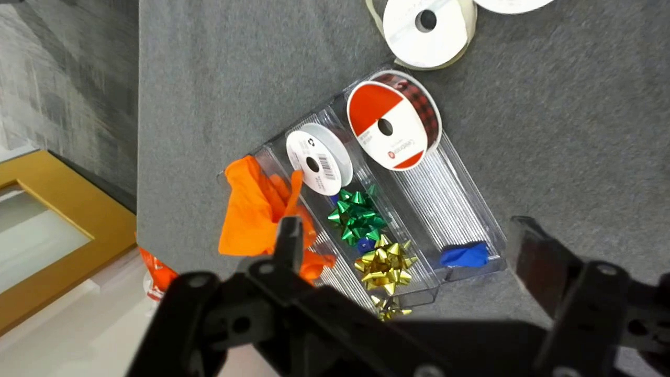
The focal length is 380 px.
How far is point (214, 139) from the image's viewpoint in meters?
0.574

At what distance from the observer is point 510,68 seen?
13.93 inches

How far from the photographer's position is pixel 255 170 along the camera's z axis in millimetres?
418

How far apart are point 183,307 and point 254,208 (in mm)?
312

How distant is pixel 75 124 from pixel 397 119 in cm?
248.5

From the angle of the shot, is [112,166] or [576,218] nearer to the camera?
[576,218]

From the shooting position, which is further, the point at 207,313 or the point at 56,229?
the point at 56,229

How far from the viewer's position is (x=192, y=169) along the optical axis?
0.629 meters

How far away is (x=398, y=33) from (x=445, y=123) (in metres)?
0.103

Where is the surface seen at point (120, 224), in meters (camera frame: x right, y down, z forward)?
(-1.263, 0.200, 2.255)

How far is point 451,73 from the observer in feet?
1.239

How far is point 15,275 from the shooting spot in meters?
1.868

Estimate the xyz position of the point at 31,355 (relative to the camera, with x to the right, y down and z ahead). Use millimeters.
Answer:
(-1295, 703, 1638)

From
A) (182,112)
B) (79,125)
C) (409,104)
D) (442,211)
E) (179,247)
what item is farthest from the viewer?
(79,125)

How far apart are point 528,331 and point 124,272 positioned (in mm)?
2341

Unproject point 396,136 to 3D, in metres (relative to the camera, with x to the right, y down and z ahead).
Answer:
(0.059, -0.053, 0.374)

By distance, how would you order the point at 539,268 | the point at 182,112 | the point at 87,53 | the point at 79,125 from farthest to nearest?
the point at 79,125, the point at 87,53, the point at 182,112, the point at 539,268

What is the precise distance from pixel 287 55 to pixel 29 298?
6.586 feet

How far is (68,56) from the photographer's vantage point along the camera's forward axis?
2.005 metres

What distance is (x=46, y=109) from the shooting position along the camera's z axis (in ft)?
7.620

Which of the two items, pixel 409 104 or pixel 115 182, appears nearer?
pixel 409 104

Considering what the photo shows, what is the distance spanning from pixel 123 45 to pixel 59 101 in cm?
77.2

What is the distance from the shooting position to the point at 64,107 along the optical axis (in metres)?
2.222
